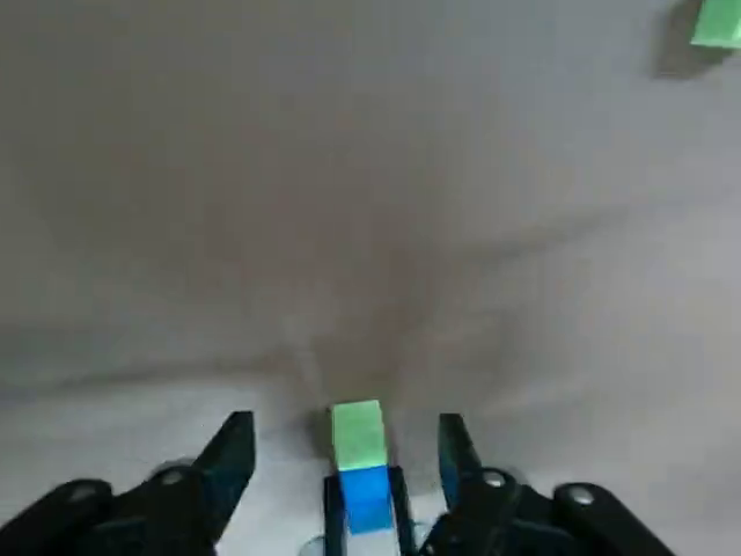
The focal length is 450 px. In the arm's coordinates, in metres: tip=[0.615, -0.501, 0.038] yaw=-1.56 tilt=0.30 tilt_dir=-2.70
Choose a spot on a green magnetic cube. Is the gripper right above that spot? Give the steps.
Green magnetic cube: pixel (357, 433)
Going straight down, the gripper lands at: (342, 372)
Offset right in the image ≈ 0.004 m
Offset up in the image ≈ -0.019 m
Image right, in the arm's axes = (cos(yaw), sin(yaw)) = (cos(-1.56), sin(-1.56)) = (0.011, -1.000)
Image up, in the arm's axes = (-sin(yaw), cos(yaw)) = (1.000, 0.011)
Move = offset right · image right + offset up · image up = 0.004 · (0.011, -1.000) + (-0.019) · (1.000, 0.011) = (-0.019, -0.004) m
New position = tip + move = (0.615, -0.501) + (-0.019, -0.004) = (0.596, -0.505) m
Distance to move = √((-0.019)² + (-0.004)²) = 0.019 m
Lined up (within 0.02 m)? 0.019 < 0.02, so yes
